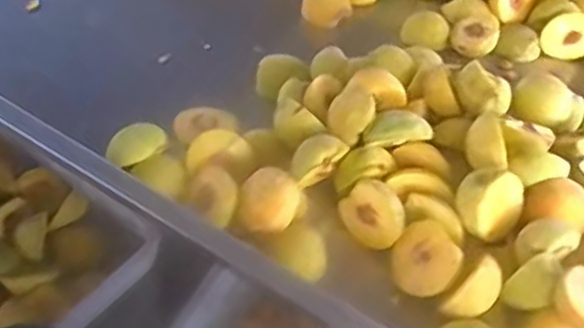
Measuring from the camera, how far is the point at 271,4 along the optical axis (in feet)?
3.532

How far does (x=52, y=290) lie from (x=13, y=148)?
245mm

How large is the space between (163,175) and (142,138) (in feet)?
0.129

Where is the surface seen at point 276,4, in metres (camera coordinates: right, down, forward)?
(-0.026, -0.257, 1.076)

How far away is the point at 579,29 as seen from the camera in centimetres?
81.8

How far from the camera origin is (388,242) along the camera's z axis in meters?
0.583

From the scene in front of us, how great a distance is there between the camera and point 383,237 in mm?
584

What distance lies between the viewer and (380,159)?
59.6cm

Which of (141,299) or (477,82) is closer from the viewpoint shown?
(477,82)

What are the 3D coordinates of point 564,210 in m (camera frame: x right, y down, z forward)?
(0.234, 0.040, 0.577)

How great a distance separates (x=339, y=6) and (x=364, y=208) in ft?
1.105

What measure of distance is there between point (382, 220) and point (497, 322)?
126mm

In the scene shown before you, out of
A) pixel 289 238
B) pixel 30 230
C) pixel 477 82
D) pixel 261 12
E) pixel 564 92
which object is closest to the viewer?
pixel 289 238

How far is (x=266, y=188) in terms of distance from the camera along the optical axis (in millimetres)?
569

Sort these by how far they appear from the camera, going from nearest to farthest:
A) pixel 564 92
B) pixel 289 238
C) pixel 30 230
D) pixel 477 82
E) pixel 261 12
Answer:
pixel 289 238
pixel 477 82
pixel 564 92
pixel 30 230
pixel 261 12

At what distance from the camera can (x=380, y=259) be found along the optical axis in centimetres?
63.6

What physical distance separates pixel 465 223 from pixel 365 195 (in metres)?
0.087

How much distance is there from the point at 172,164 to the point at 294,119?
121 mm

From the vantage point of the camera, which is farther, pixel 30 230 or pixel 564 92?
pixel 30 230

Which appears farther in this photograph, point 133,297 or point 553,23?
point 553,23

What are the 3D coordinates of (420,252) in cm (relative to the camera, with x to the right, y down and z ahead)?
(10.7, 7.3, 55.7)

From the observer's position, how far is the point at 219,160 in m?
0.605

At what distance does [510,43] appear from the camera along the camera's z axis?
0.815 meters
